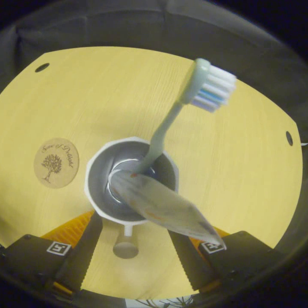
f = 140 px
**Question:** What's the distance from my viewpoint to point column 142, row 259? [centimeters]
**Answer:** 14.9 centimeters

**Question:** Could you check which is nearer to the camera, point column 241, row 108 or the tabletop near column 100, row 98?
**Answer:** the tabletop near column 100, row 98

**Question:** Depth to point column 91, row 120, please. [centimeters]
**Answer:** 19.6 centimeters

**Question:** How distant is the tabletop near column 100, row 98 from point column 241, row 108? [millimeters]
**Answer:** 294 millimeters

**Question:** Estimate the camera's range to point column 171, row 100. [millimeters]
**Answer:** 230 millimeters

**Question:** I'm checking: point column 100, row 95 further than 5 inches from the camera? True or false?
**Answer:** true

